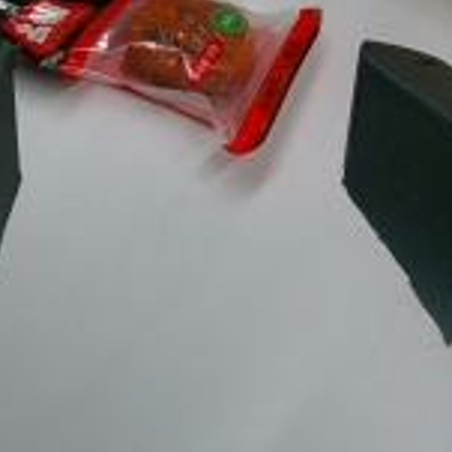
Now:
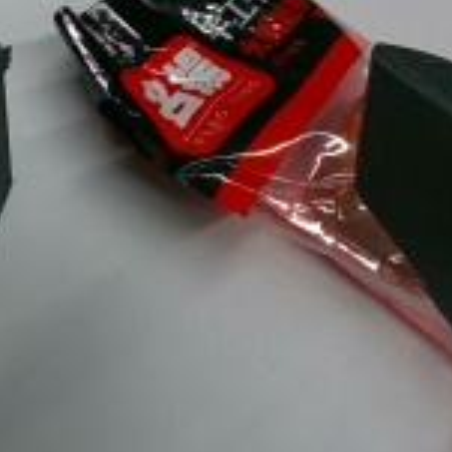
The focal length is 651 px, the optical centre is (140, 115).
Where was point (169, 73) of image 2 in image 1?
[32, 18]
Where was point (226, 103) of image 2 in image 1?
[65, 25]
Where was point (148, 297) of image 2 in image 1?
[34, 127]
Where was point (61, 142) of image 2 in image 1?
out of view
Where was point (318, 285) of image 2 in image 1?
[130, 106]
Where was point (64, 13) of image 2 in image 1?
out of view
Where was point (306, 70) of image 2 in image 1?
out of view
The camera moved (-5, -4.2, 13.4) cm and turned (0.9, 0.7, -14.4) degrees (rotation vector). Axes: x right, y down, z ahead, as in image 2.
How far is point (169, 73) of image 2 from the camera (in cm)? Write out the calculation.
Same point in image 1: (32, 18)
Lens distortion: small
Without the rotation = (32, 18) rotated by (-0.9, -0.7, 14.4) degrees = (50, 3)
Shift in x = 50 - 169 = -119 px
Pixels from centre = 50 - 140 = -90 px
Depth = (focal length * move right - pixels from centre * move ahead) / shift = (651 * (-5) - (-90) * 13.4) / (-119) = (-3255 - (-1206)) / (-119) = -2049 / (-119) = 17.2 cm
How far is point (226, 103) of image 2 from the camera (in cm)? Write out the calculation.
Same point in image 1: (65, 25)
Lens distortion: small
Without the rotation = (65, 25) rotated by (-0.9, -0.7, 14.4) degrees = (81, 18)
Shift in x = 81 - 226 = -145 px
Pixels from centre = 81 - 140 = -59 px
Depth = (focal length * move right - pixels from centre * move ahead) / shift = (651 * (-5) - (-59) * 13.4) / (-145) = (-3255 - (-790.6)) / (-145) = -2464.4 / (-145) = 17.0 cm
